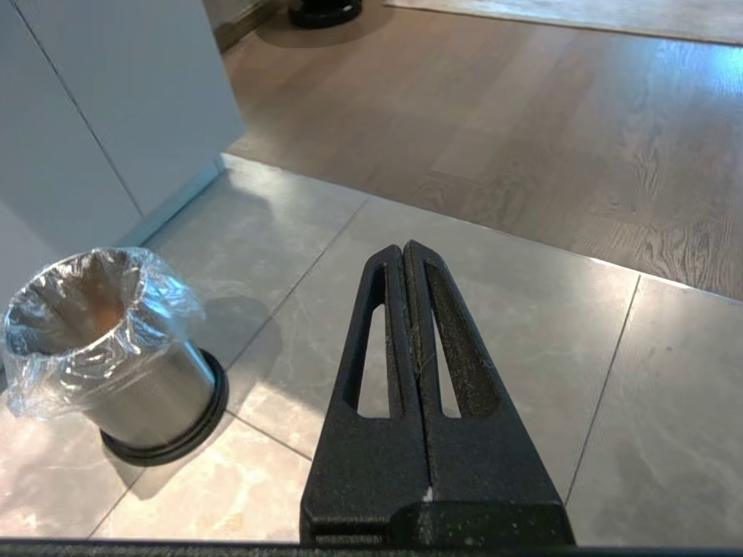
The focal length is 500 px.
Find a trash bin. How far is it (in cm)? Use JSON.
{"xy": [104, 360], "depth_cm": 60.9}
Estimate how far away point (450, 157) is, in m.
1.215
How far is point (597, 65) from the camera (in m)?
1.403
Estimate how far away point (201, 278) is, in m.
1.055
